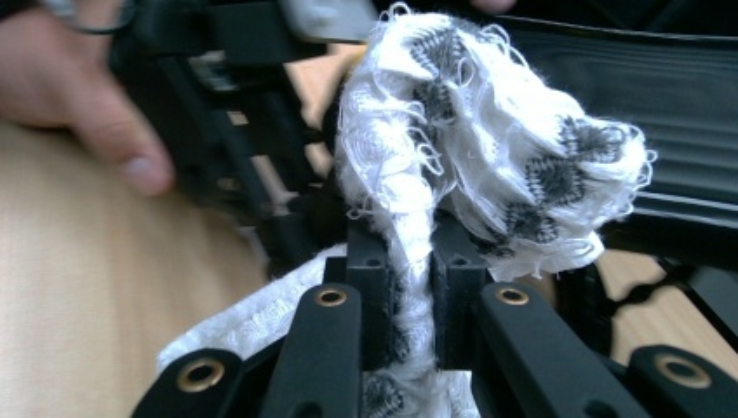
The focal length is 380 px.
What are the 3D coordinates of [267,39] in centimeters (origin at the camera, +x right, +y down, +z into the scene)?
(-3.7, -6.2, 13.8)

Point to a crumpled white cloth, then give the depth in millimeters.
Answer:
(486, 148), 87 millimeters

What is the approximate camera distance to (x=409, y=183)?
0.287 ft

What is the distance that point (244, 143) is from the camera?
16.9cm

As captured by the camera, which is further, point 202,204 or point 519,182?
point 202,204

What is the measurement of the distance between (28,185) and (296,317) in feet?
0.63

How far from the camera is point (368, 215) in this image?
90 mm

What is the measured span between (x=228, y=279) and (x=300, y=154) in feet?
0.25

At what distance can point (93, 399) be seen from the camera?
142 mm

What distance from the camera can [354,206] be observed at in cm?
9.2

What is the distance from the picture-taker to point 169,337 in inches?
6.56

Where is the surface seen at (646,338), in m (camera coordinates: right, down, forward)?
(0.242, 0.113, 0.327)

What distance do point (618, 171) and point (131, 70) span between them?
0.18 m

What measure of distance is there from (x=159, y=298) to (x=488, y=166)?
0.526ft

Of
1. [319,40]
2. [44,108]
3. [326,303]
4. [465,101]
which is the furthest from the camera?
[44,108]

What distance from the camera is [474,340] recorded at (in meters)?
0.07

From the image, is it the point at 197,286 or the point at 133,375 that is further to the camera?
the point at 197,286

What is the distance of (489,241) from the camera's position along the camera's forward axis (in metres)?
0.10
